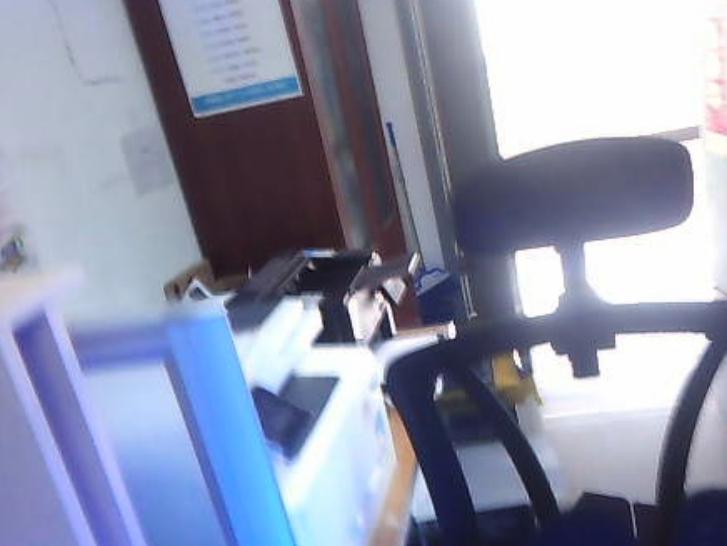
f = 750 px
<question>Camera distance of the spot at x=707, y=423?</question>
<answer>From the viewpoint of this photo, the spot at x=707, y=423 is 0.923 meters away.</answer>
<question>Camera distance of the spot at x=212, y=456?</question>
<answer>From the viewpoint of this photo, the spot at x=212, y=456 is 0.717 meters away.</answer>
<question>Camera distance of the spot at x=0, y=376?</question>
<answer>From the viewpoint of this photo, the spot at x=0, y=376 is 0.570 meters away.</answer>
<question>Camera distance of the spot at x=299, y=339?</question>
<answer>From the viewpoint of this photo, the spot at x=299, y=339 is 1.099 meters away.</answer>
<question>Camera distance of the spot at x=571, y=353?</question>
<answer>From the viewpoint of this photo, the spot at x=571, y=353 is 0.970 meters away.</answer>
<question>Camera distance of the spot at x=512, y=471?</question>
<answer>From the viewpoint of this photo, the spot at x=512, y=471 is 1.003 meters away.</answer>
